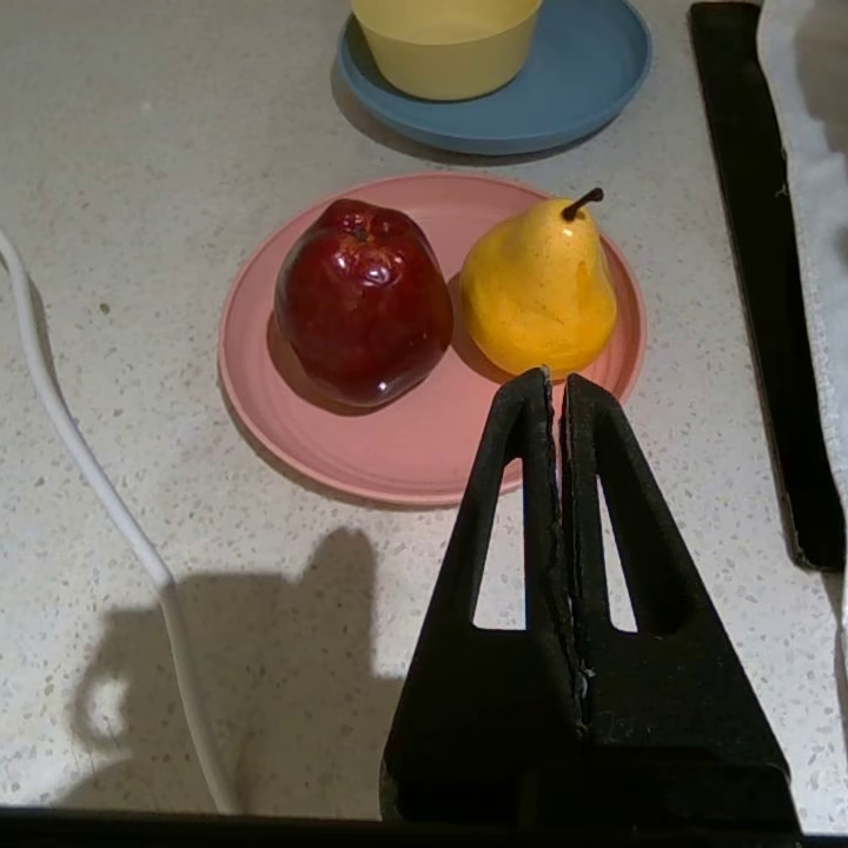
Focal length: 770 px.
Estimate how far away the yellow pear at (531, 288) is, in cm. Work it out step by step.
True span ≈ 6.5 cm
Endpoints: (462, 297), (609, 279)
Span in the image = √((609 − 462)² + (297 − 279)²) = 148 px
Distance from the camera = focal length × true span / span in the image = 770 × 6.5 / 148 = 33.8 cm
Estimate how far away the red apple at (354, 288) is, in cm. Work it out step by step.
True span ≈ 7.7 cm
Endpoints: (313, 224), (416, 383)
Span in the image = √((416 − 313)² + (383 − 224)²) = 189 px
Distance from the camera = focal length × true span / span in the image = 770 × 7.7 / 189 = 31.4 cm
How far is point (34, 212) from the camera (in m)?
0.436
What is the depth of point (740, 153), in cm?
47.0
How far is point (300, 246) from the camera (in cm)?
30.2
